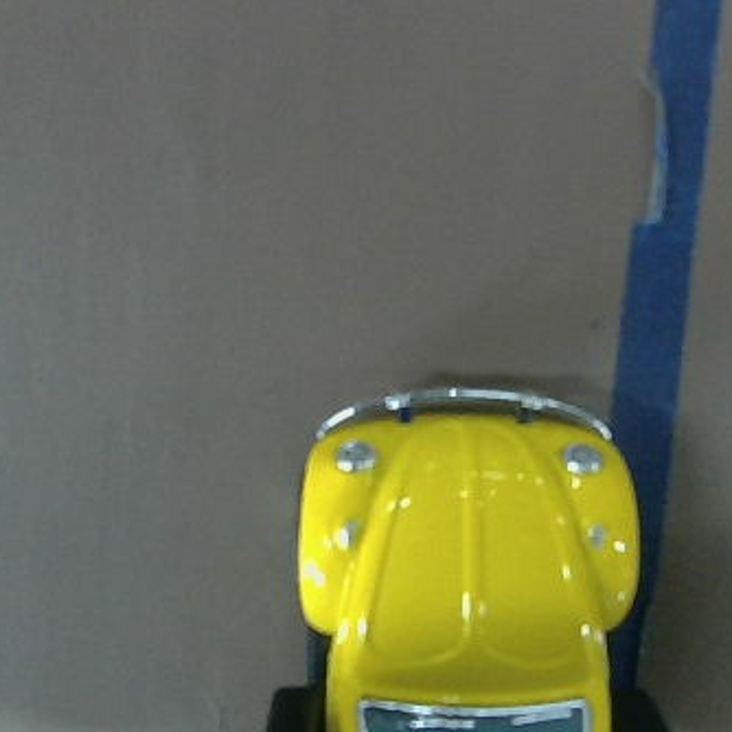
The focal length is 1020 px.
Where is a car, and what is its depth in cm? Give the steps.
Location: (470, 513)
Opposite edges: (329, 647), (605, 647)
Size in pixels = 605 - 329 = 276 px
True size ~ 3.7 cm
Distance from the camera = focal length * true size / size in pixels = 1020 * 3.7 / 276 = 13.7 cm
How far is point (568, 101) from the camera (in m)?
0.154
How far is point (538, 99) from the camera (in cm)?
15.4
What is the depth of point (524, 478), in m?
0.140
